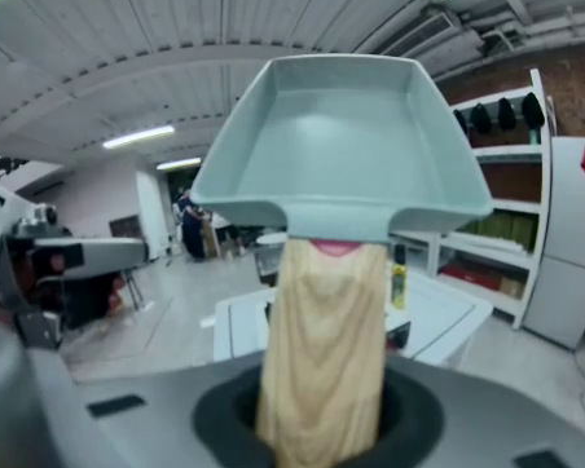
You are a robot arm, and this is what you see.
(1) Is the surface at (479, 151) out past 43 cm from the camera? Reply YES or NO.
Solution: YES.
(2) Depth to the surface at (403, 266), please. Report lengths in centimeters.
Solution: That's 49.5 cm.
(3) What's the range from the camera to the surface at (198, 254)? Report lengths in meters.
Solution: I'd say 4.288 m.
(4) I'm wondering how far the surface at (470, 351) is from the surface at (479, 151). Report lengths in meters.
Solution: roughly 1.581 m
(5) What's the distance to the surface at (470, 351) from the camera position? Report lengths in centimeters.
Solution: 90.8 cm.
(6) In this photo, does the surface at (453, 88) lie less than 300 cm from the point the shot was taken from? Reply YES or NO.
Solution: YES.
